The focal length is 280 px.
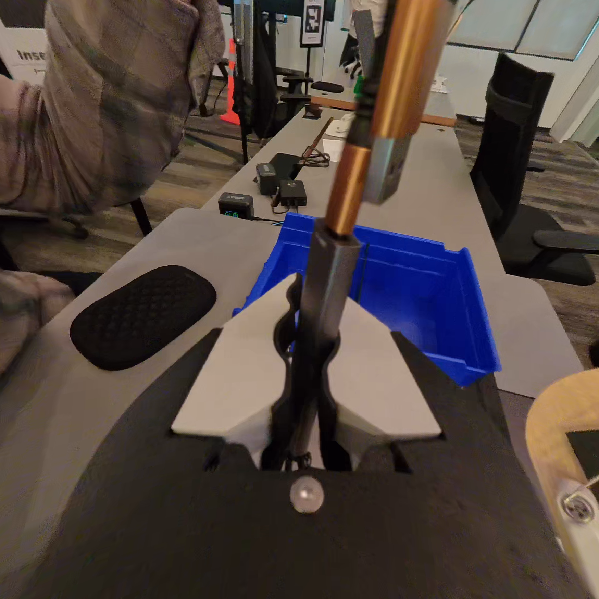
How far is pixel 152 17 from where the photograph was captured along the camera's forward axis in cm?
18.5

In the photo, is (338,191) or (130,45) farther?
(130,45)

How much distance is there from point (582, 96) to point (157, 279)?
5459mm

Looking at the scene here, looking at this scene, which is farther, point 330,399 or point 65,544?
point 330,399

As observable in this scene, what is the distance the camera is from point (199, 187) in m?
2.22

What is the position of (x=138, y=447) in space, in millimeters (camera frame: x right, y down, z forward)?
(-35, 32, 60)

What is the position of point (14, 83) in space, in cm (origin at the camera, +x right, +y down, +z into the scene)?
(-25.7, -19.5, 26.0)

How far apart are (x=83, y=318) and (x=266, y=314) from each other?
1.303ft

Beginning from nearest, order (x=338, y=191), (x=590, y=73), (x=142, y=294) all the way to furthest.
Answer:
(x=338, y=191) < (x=142, y=294) < (x=590, y=73)

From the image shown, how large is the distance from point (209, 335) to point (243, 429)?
37 millimetres

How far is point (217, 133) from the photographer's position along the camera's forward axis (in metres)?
3.04

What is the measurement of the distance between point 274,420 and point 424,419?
0.04 m

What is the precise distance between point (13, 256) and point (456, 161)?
2270 mm

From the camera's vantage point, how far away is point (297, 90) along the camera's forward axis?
2.30 metres

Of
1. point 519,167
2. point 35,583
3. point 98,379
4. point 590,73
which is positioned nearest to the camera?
point 35,583

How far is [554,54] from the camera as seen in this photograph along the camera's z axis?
344.6 centimetres

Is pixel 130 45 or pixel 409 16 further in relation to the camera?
pixel 130 45

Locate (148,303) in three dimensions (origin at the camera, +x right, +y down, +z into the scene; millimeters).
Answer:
(-218, 7, 406)

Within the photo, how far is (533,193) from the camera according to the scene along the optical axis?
2.51 meters

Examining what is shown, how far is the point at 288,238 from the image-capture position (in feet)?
1.52

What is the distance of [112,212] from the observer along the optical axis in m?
1.88

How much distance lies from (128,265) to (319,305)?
0.50 metres

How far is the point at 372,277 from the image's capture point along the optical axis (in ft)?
1.56
